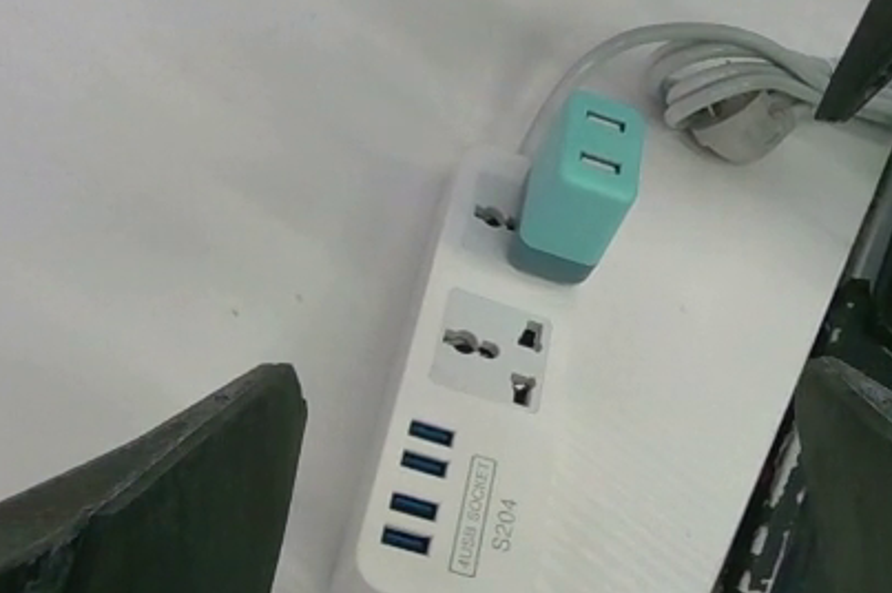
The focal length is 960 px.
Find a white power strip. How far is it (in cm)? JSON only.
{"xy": [439, 563], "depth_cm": 24.4}
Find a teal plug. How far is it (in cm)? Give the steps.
Position in the image: (589, 158)
Opposite edges: (553, 280), (608, 101)
Apparent size = √((608 - 553)² + (280 - 101)²) = 187 px
Real size ≈ 5.8 cm
Depth = focal length × real size / apparent size = 960 × 5.8 / 187 = 29.8 cm
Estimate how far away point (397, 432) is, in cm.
25.9
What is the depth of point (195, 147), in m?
0.32
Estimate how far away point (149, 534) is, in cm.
9.2
